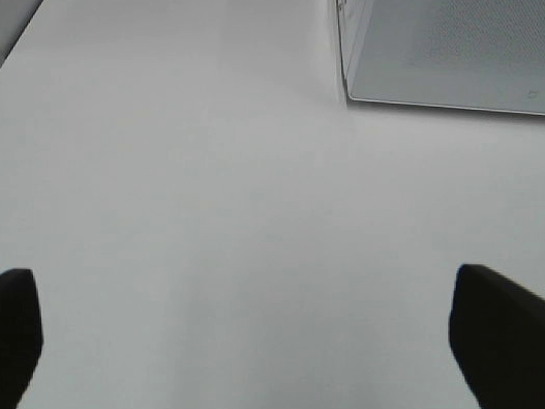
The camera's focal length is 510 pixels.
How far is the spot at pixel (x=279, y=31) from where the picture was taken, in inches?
About 23.5 in from the camera.

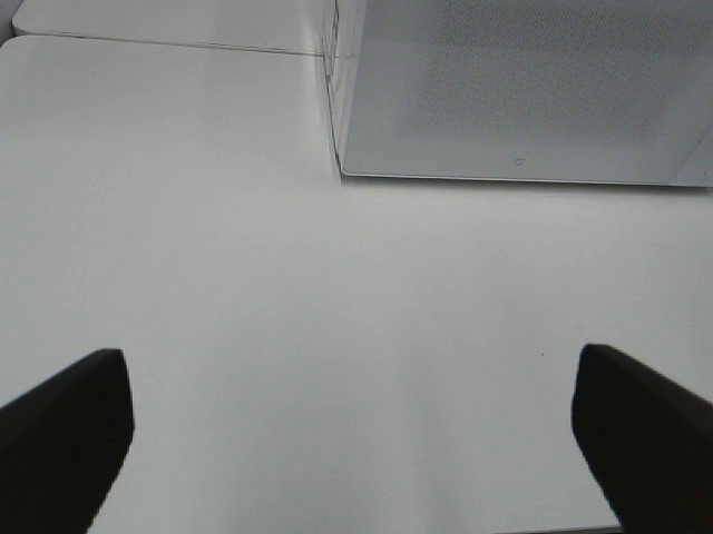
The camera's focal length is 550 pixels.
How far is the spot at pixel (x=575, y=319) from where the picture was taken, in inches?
About 17.2 in from the camera.

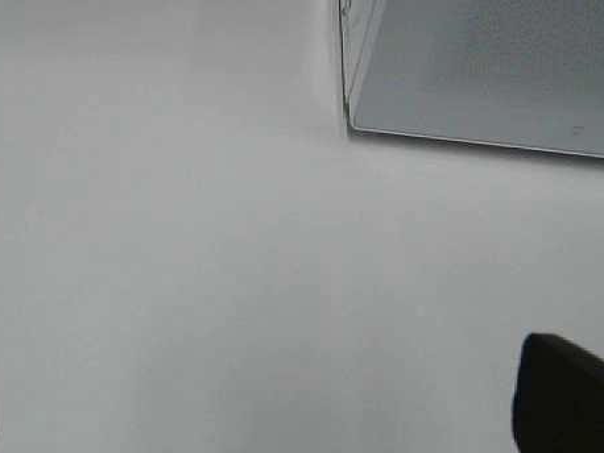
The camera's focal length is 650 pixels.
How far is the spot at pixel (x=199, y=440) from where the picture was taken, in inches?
About 13.2 in from the camera.

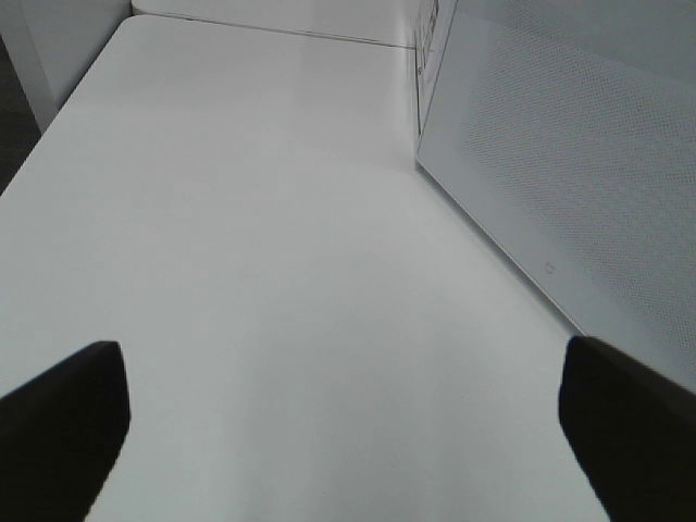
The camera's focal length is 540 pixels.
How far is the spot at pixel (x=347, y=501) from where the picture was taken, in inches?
About 12.1 in from the camera.

